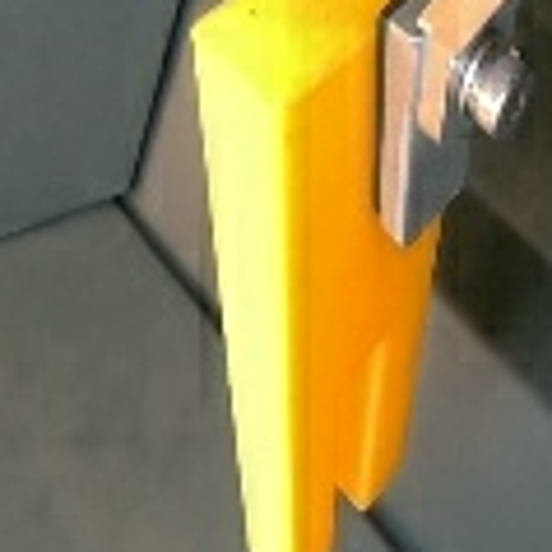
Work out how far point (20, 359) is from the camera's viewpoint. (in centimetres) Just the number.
46.7
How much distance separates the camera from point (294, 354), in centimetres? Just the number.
14.8
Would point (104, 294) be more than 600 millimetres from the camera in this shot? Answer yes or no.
no
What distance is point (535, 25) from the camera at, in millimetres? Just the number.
293
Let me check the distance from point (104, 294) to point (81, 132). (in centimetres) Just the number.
7.8
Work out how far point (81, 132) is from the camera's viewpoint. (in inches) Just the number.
18.2
